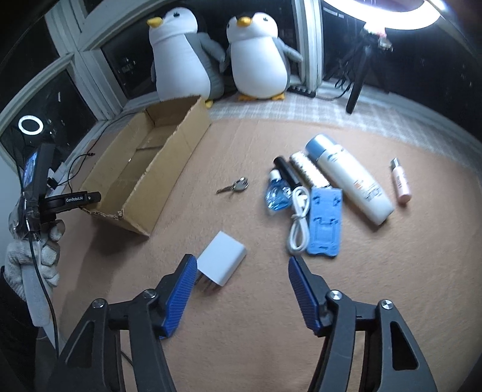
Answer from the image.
how far is the white charger from the camera along each axis (x right, y up, z forward)? give three numbers in cm.
Answer: (-2.0, -5.1, 17.7)
Using the camera axes x right, y up, z forward, what are the x, y, z coordinates of the key in cm?
Answer: (-0.9, 3.0, 24.5)
